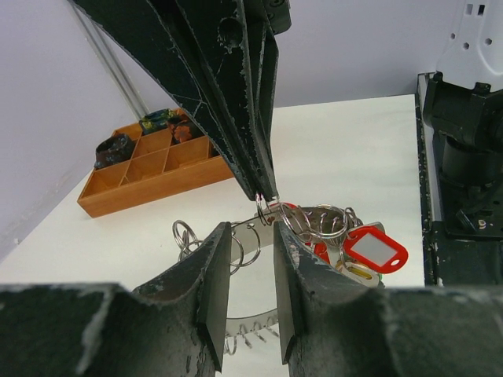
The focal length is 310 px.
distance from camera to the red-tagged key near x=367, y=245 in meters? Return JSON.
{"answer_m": 0.170}
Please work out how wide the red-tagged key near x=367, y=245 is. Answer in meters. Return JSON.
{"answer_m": 0.020}
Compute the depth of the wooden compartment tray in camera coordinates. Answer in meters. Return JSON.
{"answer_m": 0.581}
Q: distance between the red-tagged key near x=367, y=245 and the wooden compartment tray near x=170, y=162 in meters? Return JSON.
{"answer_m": 0.475}
